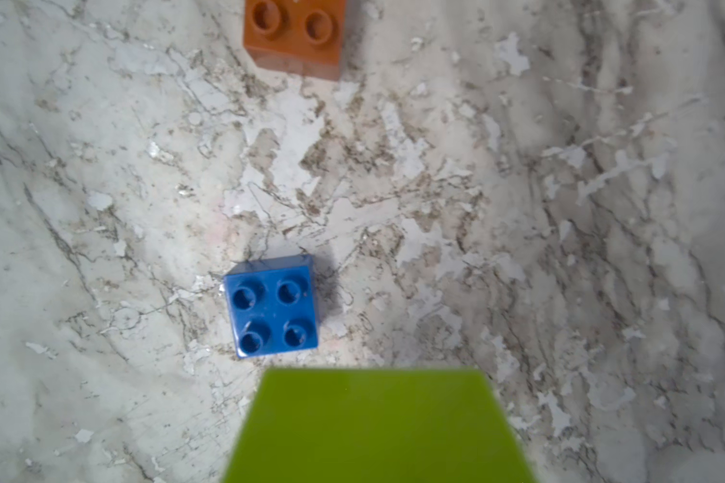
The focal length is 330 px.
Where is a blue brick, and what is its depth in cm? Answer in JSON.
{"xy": [270, 305], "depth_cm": 12.1}
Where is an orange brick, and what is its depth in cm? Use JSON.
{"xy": [297, 19], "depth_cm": 10.4}
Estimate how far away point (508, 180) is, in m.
0.14
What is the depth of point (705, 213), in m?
0.15
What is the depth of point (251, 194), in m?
0.13
